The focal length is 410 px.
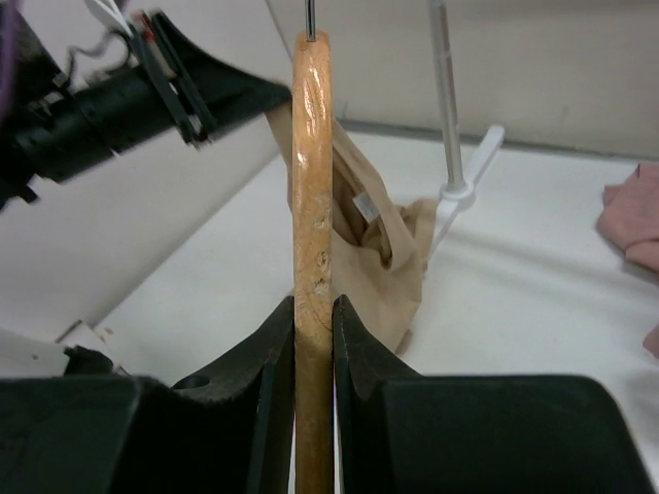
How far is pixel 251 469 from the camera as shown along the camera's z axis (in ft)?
0.209

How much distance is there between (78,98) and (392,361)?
318 mm

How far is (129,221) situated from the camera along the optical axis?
2.680 feet

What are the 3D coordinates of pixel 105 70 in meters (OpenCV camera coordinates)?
(-0.174, -0.138, 0.309)

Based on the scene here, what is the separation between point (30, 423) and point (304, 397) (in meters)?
0.085

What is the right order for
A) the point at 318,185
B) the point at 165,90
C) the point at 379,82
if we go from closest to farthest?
the point at 318,185
the point at 165,90
the point at 379,82

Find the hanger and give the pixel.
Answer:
(312,185)

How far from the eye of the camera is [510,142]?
766 mm

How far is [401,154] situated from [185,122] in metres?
0.603

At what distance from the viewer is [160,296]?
0.788 m

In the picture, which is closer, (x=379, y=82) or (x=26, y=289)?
(x=26, y=289)

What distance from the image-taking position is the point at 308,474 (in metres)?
0.110

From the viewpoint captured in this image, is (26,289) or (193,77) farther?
(26,289)

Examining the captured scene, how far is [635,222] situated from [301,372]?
58.1cm

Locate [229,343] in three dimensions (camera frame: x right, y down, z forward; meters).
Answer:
(-0.163, 0.149, 0.648)

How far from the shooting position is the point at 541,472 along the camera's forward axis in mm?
29

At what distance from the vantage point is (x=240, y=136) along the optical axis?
95.3 cm

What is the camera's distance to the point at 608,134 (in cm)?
66.1
